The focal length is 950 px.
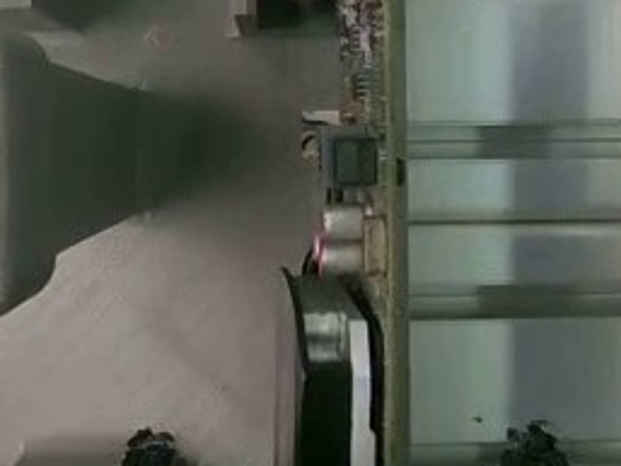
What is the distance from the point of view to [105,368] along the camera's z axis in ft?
0.761

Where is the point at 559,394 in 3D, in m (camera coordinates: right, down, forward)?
(0.062, 0.040, 0.241)

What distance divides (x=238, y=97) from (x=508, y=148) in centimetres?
6.7

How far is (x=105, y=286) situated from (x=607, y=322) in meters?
0.124

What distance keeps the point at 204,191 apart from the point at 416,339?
6.4cm

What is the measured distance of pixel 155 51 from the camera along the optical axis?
0.224 meters

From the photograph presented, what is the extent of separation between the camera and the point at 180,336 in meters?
0.232

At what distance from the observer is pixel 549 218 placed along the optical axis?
236 mm

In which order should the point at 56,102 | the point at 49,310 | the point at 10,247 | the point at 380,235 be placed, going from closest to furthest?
1. the point at 10,247
2. the point at 56,102
3. the point at 380,235
4. the point at 49,310

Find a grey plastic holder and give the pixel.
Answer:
(136,134)

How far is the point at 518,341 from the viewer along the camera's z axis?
0.785 ft

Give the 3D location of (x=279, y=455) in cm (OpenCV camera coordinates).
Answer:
(-0.6, 4.2, 18.4)

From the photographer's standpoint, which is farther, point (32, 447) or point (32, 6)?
point (32, 447)

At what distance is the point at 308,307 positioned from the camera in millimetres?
163

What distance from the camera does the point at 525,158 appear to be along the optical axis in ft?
0.770

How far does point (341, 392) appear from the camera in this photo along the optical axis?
0.513ft

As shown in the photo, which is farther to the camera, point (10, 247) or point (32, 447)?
point (32, 447)

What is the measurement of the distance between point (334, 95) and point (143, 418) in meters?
0.091
